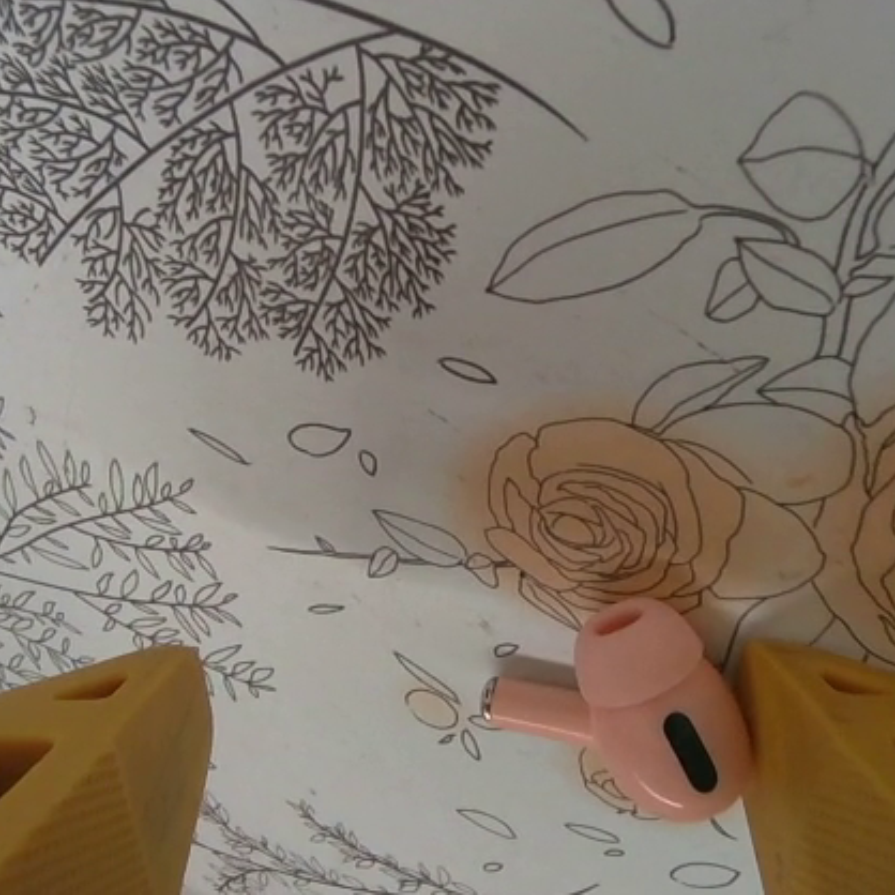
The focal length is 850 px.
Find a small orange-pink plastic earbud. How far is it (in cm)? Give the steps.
Pixel: (658, 711)
Opposite edges: (603, 757), (684, 618)
Apparent size = √((684 − 603)² + (757 − 618)²) = 161 px
Physical size ≈ 1.7 cm
Distance from the camera = focal length × physical size / apparent size = 850 × 1.7 / 161 = 9.0 cm
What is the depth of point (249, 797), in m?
0.145
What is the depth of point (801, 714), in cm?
7.7
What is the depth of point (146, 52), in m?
0.081
